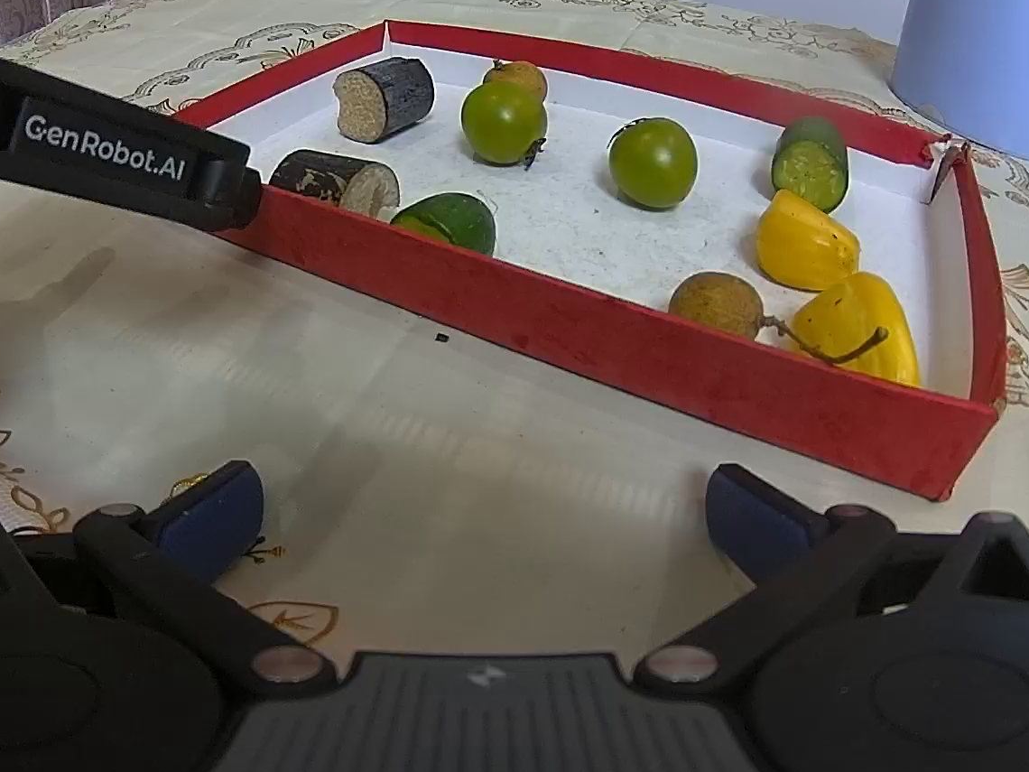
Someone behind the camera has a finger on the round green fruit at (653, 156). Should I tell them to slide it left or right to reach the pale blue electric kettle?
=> Right.
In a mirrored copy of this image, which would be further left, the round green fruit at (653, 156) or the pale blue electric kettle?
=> The pale blue electric kettle.
